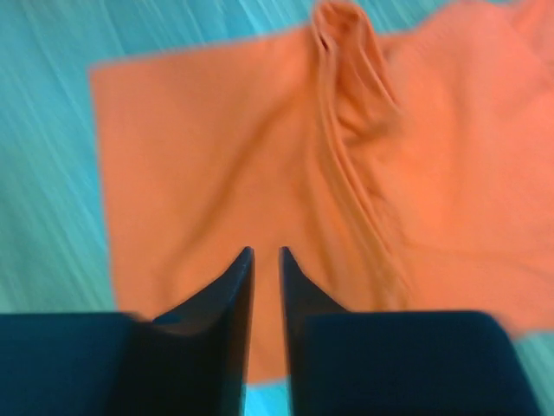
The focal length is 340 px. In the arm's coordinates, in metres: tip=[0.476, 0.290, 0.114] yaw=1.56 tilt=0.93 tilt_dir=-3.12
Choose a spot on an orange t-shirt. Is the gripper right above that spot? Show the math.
Orange t-shirt: at (387, 156)
Going straight down, the gripper lands at: (275, 246)
Gap right in the picture ≈ 0.075 m
Gap up in the picture ≈ 0.059 m
Picture right, in the arm's axes = (cos(yaw), sin(yaw)) = (cos(1.56), sin(1.56)) = (0.011, 1.000)
Picture up, in the arm's axes = (-sin(yaw), cos(yaw)) = (-1.000, 0.011)
Move = gap right × picture right + gap up × picture up = 0.075 × (0.011, 1.000) + 0.059 × (-1.000, 0.011) = (-0.058, 0.076) m
Goal = tip + move = (0.476, 0.290) + (-0.058, 0.076) = (0.418, 0.366) m
Distance to move = √((-0.058)² + 0.076²) = 0.096 m
Lined up (within 0.02 m)? 0.096 ≥ 0.02, so no
